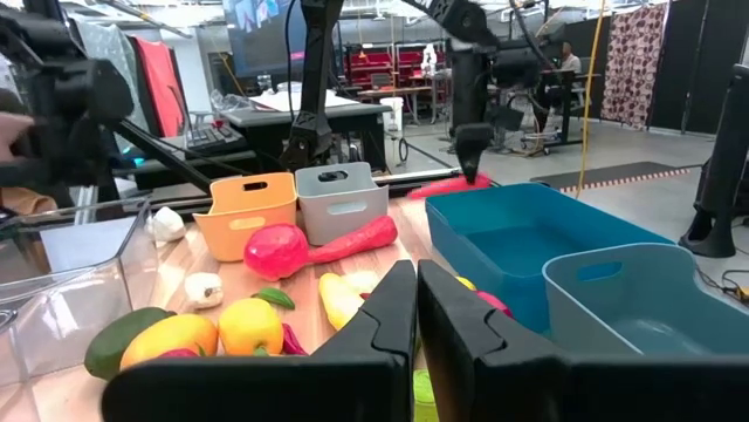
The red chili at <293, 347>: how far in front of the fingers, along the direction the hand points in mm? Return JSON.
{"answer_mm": 190}
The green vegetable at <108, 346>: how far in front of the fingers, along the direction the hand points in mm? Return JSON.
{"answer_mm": 157}
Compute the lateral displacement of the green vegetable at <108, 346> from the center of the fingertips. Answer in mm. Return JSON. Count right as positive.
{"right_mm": -235}
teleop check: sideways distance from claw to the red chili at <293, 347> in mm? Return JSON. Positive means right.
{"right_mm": -92}
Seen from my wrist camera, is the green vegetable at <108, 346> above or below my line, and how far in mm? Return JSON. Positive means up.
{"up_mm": -156}
